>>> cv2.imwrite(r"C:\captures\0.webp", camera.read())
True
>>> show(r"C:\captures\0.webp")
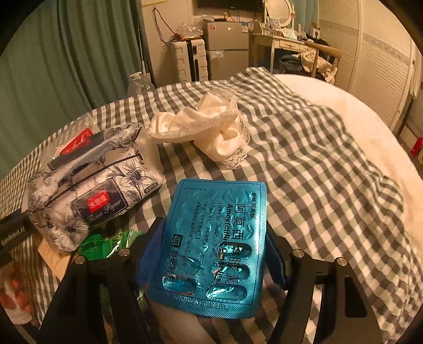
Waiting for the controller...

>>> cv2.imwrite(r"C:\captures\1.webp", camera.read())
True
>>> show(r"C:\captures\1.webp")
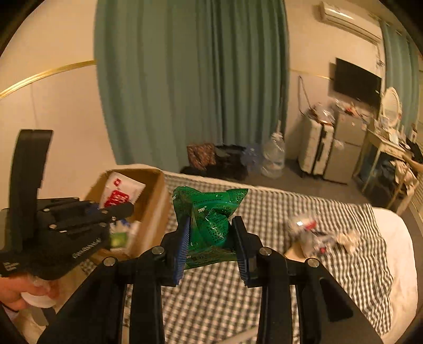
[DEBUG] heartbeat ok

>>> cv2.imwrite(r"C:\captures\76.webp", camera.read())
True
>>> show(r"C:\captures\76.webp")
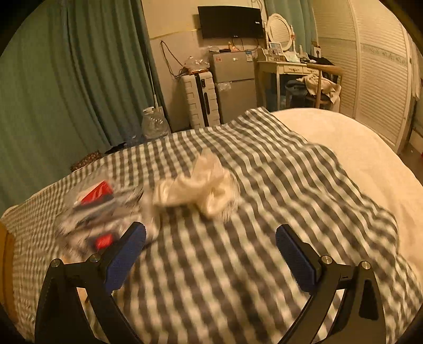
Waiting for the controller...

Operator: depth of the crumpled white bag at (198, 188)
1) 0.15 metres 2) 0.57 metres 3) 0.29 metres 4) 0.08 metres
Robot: 1
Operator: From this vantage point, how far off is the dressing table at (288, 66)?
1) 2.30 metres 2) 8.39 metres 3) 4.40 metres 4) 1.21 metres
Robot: 4
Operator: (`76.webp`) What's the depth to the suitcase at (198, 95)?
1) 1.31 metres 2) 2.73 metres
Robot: 1
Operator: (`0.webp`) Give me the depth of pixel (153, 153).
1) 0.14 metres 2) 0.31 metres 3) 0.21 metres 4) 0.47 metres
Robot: 1
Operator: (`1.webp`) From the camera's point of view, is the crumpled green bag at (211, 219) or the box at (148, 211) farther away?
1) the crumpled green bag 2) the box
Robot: 2
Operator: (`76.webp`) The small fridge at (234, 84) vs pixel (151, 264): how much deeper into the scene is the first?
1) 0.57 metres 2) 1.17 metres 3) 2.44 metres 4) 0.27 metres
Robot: 2
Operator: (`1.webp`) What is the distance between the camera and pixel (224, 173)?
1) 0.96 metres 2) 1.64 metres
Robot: 2
